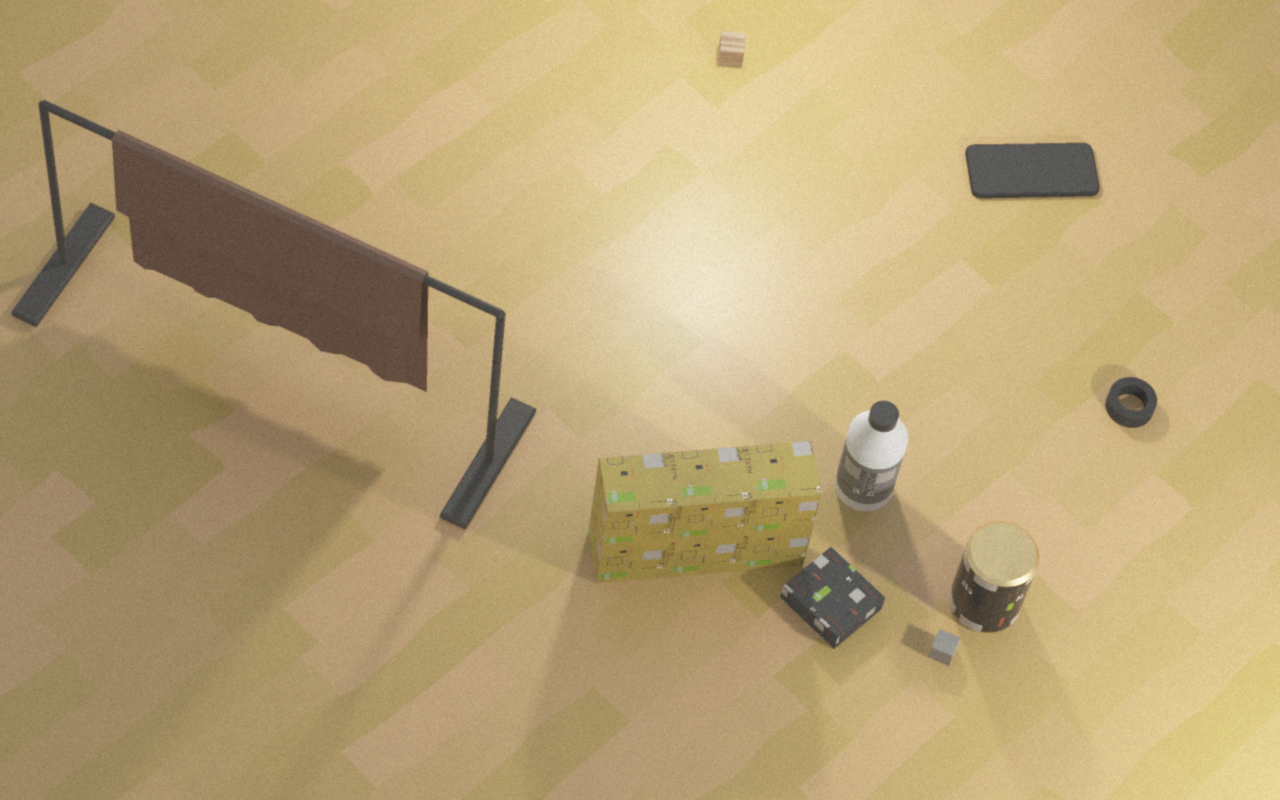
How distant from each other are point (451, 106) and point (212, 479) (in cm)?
54.0

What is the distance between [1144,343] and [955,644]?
450 millimetres

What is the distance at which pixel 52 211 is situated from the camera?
3.316 m

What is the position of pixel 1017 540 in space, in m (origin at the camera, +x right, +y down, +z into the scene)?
(0.377, 0.140, 3.203)

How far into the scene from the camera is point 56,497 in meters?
3.264

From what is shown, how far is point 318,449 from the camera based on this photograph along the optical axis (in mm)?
3319

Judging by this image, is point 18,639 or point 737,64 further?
point 737,64

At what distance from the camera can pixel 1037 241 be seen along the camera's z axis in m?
3.529

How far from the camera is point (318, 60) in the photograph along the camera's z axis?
3577 millimetres

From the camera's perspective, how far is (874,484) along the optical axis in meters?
3.286

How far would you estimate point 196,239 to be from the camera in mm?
3209

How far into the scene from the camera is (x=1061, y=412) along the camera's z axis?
3.417 m

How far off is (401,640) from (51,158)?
60.1 cm

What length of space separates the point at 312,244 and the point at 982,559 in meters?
0.732

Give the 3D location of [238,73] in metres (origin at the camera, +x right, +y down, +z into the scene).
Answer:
(-0.446, -0.363, 3.559)

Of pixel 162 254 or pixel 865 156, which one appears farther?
pixel 865 156

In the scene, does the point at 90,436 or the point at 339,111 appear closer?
the point at 90,436
